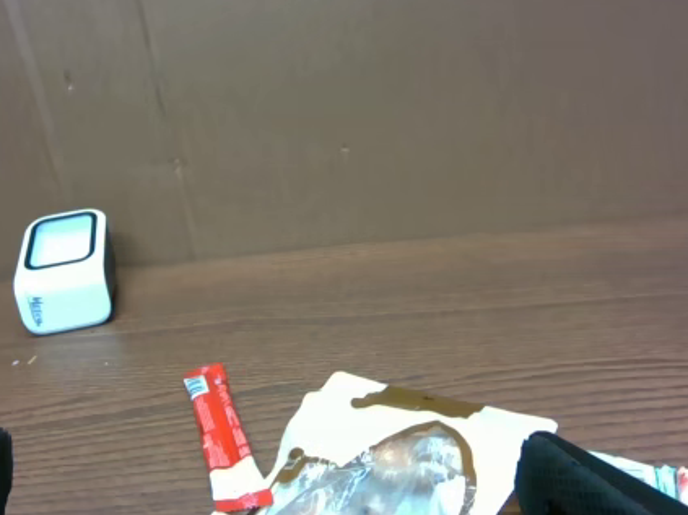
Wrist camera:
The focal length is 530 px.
remaining fingertip advance to the red snack bar (cm): 15.1
gripper lateral delta to the red snack bar (cm; positive means right): -1.6
